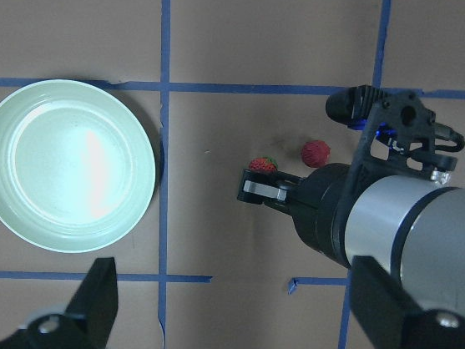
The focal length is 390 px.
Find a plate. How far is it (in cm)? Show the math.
Location: (67, 163)
Opposite edges: (66, 80), (66, 251)
Size in the image = 251 - 80 = 171 px
Physical size: about 19.2 cm
Distance from the camera = focal length * physical size / size in the image = 390 * 19.2 / 171 = 43.8 cm
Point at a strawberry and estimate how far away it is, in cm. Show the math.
Location: (265, 164)
Opposite edges: (250, 164), (276, 164)
Size in the image = 276 - 250 = 26 px
Physical size: about 3.0 cm
Distance from the camera = focal length * physical size / size in the image = 390 * 3.0 / 26 = 45.0 cm
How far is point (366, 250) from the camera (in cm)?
23.3
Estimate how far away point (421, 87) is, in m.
0.435
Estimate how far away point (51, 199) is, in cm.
45.6
